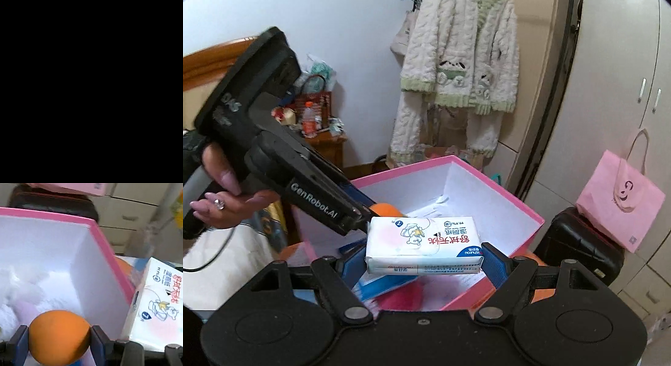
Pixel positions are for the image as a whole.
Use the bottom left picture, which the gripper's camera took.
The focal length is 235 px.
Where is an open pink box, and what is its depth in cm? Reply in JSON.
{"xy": [20, 212], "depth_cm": 29.5}
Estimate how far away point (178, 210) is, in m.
0.969
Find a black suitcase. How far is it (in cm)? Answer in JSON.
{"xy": [55, 203], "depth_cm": 85.7}
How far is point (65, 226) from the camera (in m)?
0.324
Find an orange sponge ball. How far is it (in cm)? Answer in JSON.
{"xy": [60, 338], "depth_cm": 13.8}
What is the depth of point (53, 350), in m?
0.137
